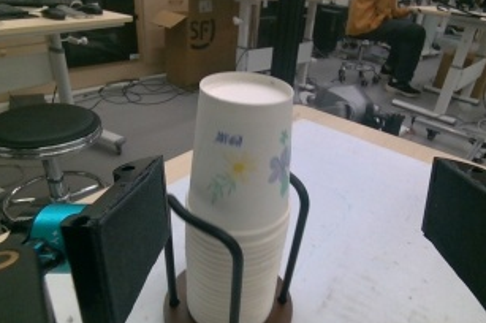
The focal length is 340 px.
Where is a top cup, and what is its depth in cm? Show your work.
Location: (239, 184)
Edge pixels: (236, 230), (245, 74)
Size in pixels = √((245 - 236)² + (230 - 74)²) = 156 px
Actual size ≈ 9.2 cm
Distance = focal length × actual size / size in pixels = 340 × 9.2 / 156 = 20.1 cm
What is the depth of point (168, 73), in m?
2.668
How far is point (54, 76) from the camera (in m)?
1.630
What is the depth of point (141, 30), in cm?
253.5
